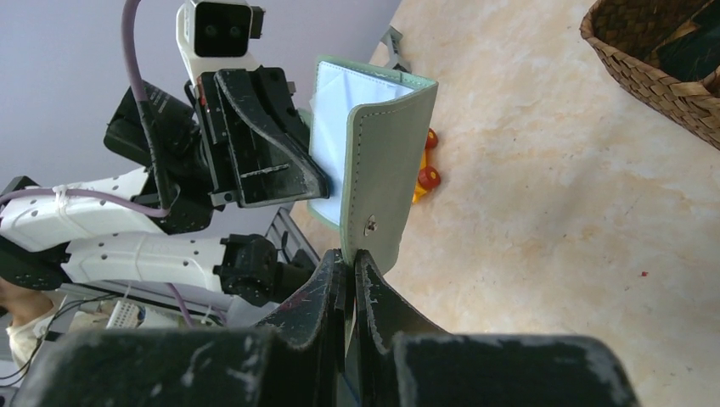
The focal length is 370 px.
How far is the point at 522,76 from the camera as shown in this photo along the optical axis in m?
0.403

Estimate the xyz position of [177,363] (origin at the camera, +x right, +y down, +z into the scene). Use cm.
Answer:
(-1.6, 1.4, 3.2)

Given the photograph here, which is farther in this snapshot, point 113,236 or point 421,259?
point 113,236

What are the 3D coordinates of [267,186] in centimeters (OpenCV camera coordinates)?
(-6.6, -1.4, 26.1)

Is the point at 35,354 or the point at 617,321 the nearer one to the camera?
the point at 617,321

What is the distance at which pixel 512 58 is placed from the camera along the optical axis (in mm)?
427

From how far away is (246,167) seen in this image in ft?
0.862

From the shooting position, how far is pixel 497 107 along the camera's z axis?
1.368 feet

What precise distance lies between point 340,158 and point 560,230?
8.14 inches

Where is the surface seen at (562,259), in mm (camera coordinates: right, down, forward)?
(162, 43, 293)

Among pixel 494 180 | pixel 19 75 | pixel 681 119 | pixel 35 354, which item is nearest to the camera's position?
pixel 681 119

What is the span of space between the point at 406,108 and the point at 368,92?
0.051 meters

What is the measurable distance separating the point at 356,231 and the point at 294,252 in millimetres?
579

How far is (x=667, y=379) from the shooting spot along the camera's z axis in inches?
8.49

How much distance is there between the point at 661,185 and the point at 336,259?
25.9cm

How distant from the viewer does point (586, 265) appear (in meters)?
0.276

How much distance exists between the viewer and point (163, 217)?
371 mm

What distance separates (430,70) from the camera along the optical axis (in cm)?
56.4

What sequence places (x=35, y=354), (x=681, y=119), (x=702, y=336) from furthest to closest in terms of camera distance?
1. (x=35, y=354)
2. (x=681, y=119)
3. (x=702, y=336)

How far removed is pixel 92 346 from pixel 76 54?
79.4 centimetres

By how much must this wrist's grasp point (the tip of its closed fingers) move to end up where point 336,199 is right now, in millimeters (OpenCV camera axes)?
(-10, -24, 71)

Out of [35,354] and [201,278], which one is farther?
[35,354]

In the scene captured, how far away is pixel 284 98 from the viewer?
0.869 ft

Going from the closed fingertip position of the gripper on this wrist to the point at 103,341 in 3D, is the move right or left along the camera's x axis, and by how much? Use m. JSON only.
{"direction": "left", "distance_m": 0.020}

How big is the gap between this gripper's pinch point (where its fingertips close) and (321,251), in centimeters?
48.4

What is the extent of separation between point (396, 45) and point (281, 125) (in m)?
0.492

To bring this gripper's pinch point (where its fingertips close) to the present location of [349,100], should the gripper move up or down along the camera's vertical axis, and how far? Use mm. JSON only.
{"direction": "up", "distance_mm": 76}
